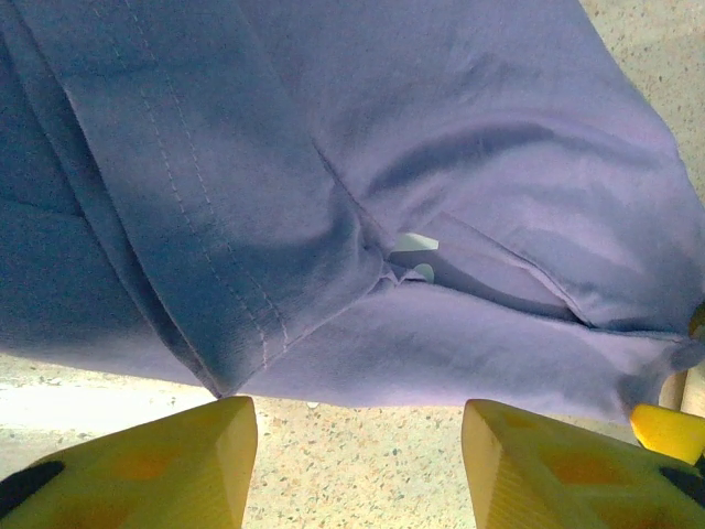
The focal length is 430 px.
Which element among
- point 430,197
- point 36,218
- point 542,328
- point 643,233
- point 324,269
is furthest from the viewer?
point 643,233

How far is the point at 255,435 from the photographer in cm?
9.5

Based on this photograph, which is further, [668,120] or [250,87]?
[668,120]

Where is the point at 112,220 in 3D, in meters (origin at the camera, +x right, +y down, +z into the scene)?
(-0.060, -0.011, 0.107)

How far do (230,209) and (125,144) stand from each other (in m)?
0.029

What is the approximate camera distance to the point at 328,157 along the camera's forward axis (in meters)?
0.140

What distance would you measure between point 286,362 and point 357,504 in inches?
5.01

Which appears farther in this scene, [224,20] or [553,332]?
[553,332]

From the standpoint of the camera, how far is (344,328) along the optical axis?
0.171m

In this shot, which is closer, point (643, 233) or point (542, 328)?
point (542, 328)

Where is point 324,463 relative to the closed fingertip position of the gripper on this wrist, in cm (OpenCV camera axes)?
(-1.5, 6.2, 11.3)

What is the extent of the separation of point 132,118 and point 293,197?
0.149 ft

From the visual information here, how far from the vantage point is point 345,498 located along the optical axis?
22.3cm

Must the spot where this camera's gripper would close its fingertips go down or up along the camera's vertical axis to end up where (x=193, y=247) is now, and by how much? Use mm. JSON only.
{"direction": "up", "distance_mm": 39}

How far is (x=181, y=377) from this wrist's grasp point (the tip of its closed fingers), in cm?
6.5

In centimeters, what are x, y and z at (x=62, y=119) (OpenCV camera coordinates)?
(-6.8, -3.4, 9.9)

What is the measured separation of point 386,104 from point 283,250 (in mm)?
64

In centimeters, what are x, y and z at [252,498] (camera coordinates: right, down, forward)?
(-4.4, 10.4, 18.9)

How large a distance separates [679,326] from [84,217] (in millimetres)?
463

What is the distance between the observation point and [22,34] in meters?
0.096

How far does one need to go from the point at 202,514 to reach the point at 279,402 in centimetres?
11.7

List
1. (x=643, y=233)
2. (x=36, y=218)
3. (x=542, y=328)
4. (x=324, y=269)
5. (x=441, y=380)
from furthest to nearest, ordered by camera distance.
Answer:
(x=643, y=233) > (x=542, y=328) > (x=441, y=380) > (x=324, y=269) > (x=36, y=218)

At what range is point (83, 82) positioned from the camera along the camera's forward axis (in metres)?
0.099

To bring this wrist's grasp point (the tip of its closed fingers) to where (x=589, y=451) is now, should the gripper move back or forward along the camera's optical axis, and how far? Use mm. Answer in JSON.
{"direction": "back", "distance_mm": 24}

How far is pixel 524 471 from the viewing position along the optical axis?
6.2 centimetres

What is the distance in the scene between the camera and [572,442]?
7.1cm

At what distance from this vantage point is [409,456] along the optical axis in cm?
24.2
